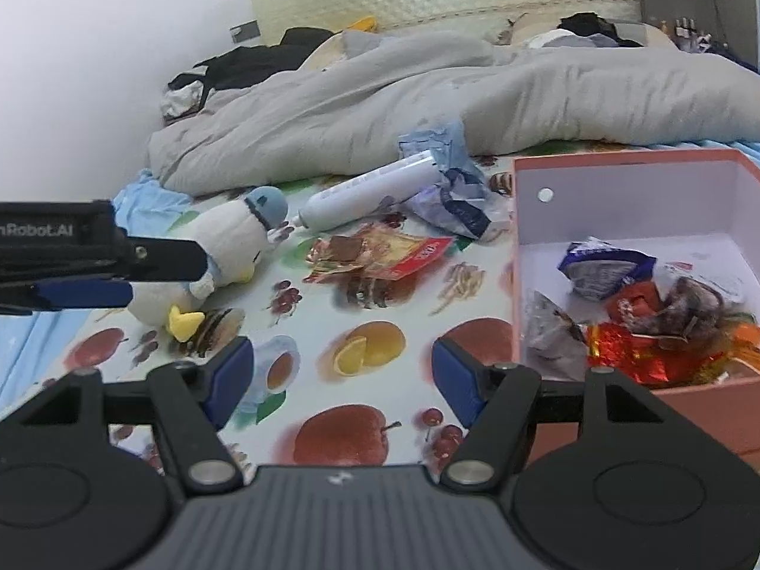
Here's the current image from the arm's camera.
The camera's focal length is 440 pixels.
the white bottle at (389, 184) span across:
57mm.
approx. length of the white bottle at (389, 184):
238mm.
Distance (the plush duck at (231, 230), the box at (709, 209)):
623mm.
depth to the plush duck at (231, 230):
566mm.
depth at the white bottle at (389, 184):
640mm.
